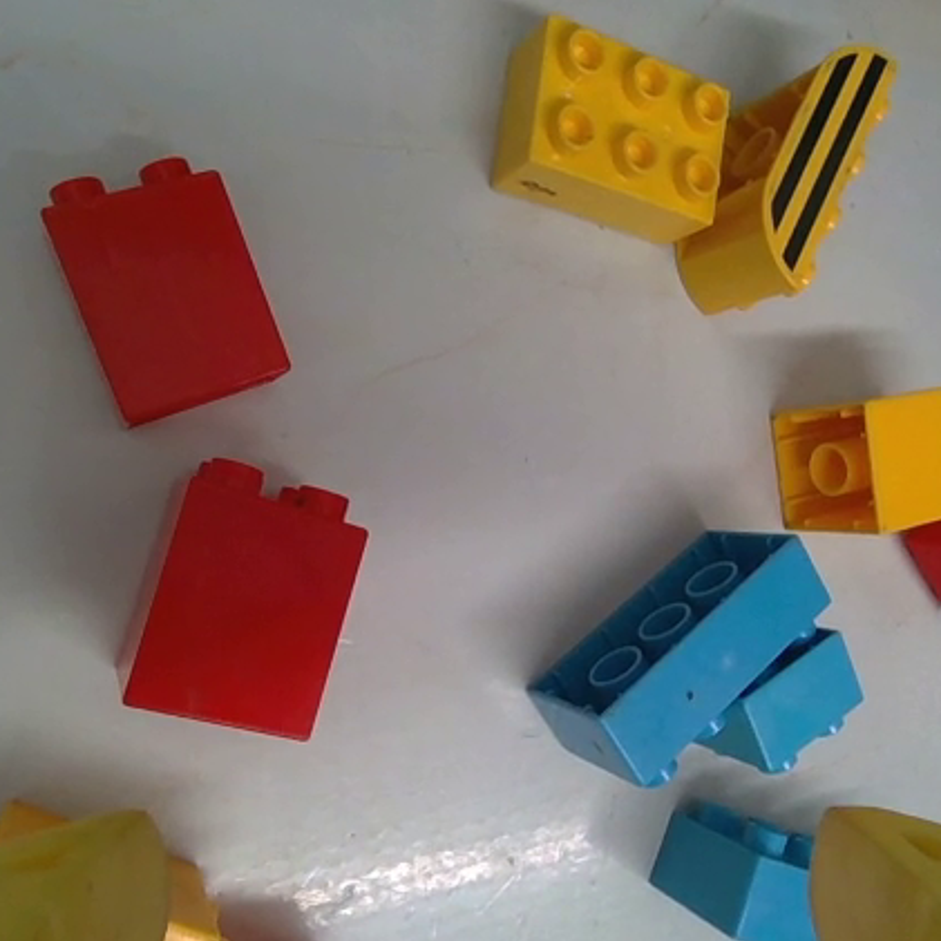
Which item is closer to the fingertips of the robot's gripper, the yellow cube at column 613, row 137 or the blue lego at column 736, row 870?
The blue lego.
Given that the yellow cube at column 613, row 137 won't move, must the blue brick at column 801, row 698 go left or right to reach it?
Left.
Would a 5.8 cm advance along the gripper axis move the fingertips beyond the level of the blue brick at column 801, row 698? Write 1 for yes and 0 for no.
0
